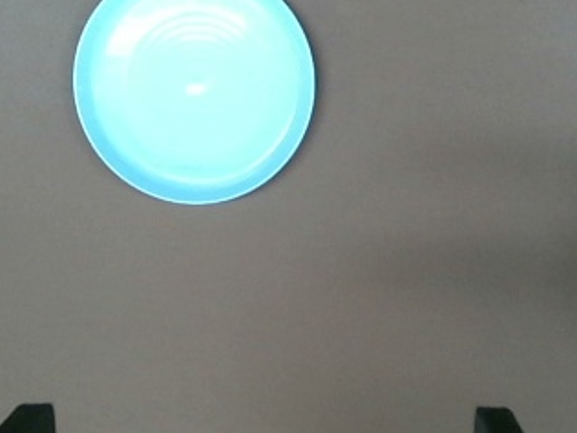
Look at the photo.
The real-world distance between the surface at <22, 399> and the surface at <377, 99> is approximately 392 millimeters.
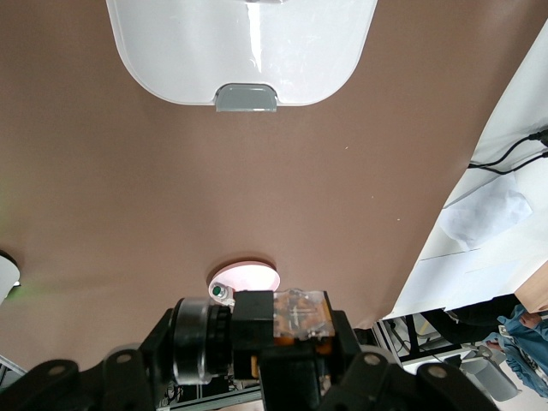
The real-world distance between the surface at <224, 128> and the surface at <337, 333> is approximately 451 millimeters.
